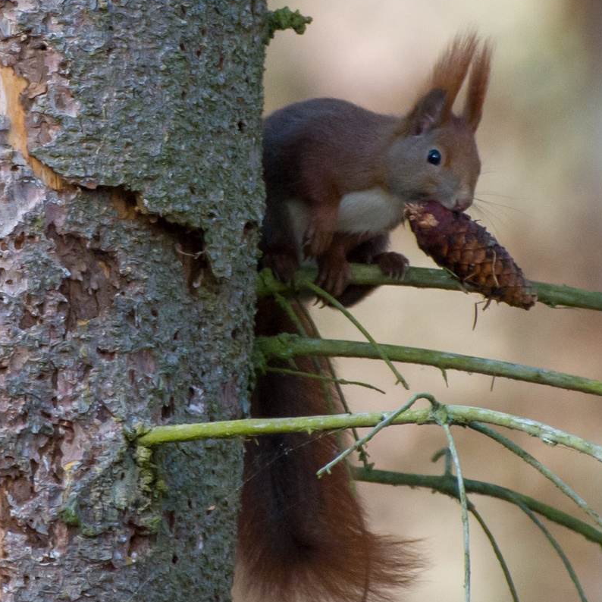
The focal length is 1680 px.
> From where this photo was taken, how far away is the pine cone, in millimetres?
822 millimeters
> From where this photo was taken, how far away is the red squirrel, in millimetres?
1046 millimeters
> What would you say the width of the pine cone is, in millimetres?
26 millimeters
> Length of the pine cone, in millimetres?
78 millimeters
